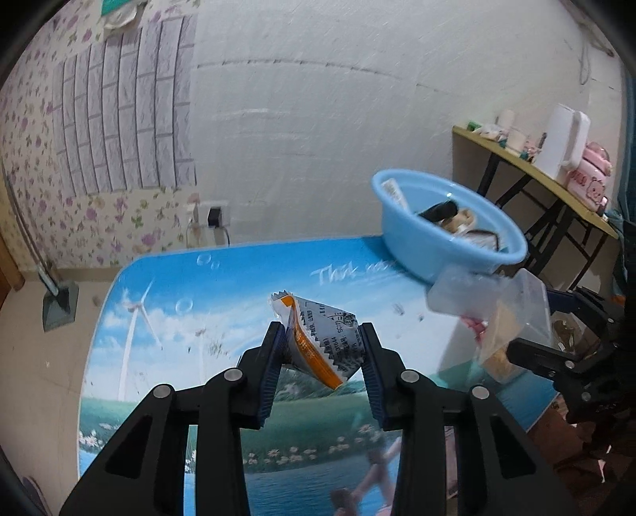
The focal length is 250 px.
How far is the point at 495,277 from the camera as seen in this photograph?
24.1cm

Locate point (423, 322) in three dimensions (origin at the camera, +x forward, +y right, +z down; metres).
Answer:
(0.258, 0.120, 0.066)

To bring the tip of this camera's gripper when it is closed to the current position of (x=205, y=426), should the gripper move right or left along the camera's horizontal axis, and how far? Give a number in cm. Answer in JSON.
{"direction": "left", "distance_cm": 3.1}

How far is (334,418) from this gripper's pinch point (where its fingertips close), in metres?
0.099

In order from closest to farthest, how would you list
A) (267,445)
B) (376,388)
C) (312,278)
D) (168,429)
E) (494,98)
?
(168,429) < (376,388) < (267,445) < (312,278) < (494,98)

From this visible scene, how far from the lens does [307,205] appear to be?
2.780 feet

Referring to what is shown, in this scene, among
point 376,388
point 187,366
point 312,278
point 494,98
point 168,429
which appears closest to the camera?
point 168,429

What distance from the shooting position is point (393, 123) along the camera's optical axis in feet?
2.230

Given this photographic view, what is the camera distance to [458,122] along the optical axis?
2.238 feet

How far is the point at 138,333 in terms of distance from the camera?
200 mm

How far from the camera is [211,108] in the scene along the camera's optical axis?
0.560 metres

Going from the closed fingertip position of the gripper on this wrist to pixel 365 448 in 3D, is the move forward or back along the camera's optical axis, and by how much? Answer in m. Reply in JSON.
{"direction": "forward", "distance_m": 0.020}

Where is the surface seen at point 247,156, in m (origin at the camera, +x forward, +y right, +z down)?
(0.690, -0.227, -0.341)

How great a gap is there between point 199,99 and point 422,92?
0.704 meters

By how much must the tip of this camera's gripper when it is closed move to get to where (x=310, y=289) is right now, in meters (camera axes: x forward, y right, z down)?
(0.152, -0.010, -0.007)

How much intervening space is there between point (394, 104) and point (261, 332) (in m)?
0.772

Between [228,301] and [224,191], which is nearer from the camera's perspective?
[228,301]

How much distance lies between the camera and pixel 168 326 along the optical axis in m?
0.216

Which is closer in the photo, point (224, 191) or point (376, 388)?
point (376, 388)

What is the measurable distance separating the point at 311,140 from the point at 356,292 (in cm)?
59.2

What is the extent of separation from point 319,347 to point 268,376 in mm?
23

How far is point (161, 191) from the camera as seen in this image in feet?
2.282

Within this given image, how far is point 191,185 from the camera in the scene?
27.99 inches

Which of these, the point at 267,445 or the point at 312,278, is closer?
the point at 267,445

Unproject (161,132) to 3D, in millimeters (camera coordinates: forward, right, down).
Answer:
(563, -495, -419)

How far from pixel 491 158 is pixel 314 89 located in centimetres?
68.1

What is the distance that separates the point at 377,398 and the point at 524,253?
29.9 cm
